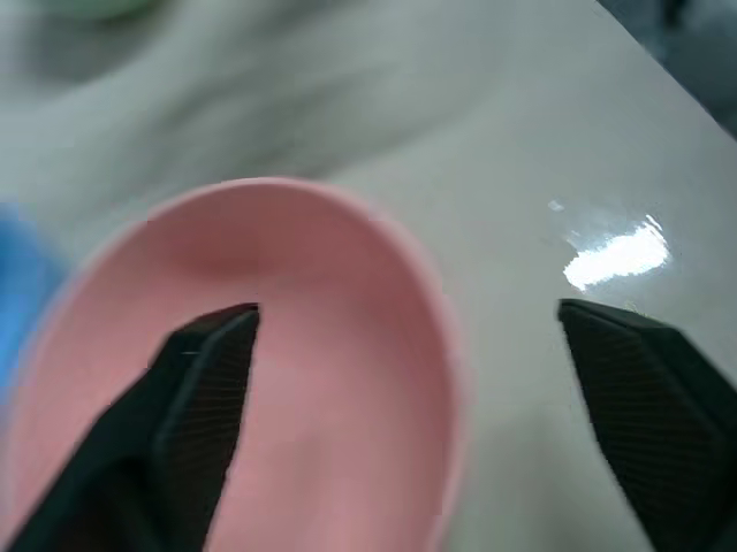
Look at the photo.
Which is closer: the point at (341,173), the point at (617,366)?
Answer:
The point at (617,366).
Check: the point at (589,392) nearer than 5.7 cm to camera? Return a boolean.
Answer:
False
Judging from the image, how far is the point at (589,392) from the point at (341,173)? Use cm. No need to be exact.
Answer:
16 cm.
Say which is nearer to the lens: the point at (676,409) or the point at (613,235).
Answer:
The point at (676,409).
